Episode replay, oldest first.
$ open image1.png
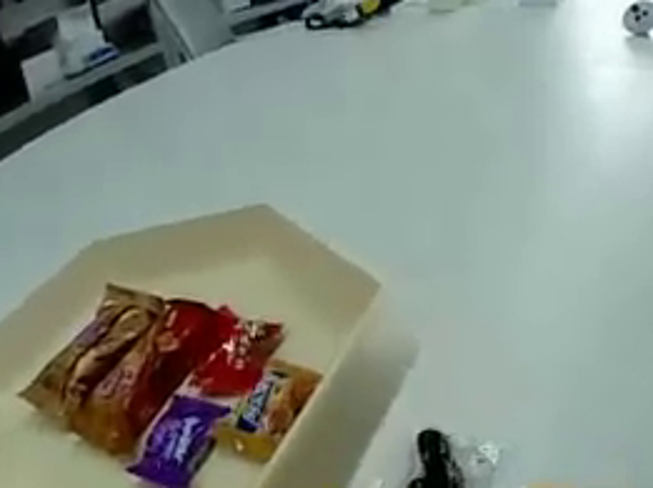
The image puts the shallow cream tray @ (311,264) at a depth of 0.242 m.
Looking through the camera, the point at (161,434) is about 0.184 m away.
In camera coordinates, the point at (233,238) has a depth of 0.285 m.
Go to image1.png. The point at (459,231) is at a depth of 0.285 m.
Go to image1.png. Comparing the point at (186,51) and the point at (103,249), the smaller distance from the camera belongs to the point at (103,249).
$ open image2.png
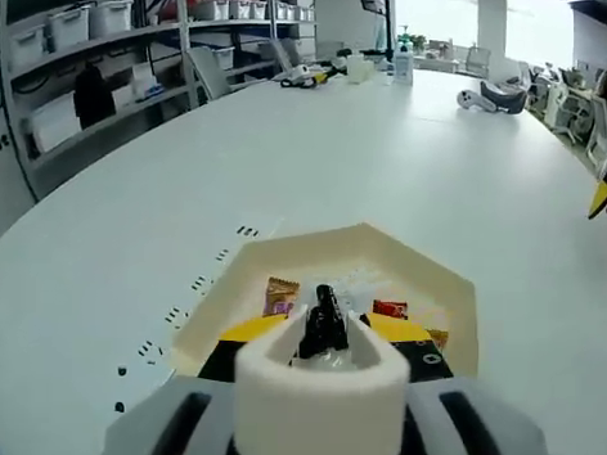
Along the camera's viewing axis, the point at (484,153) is 0.411 m out.
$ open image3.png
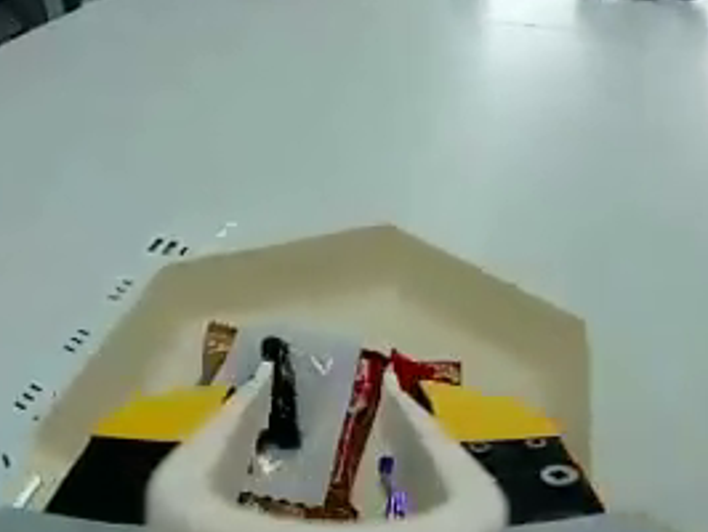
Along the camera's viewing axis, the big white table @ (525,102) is 0.450 m out.
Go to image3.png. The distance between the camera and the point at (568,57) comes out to 0.530 m.
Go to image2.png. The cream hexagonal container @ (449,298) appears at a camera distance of 0.184 m.
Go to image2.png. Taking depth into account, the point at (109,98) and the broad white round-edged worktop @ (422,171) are 2.190 m apart.
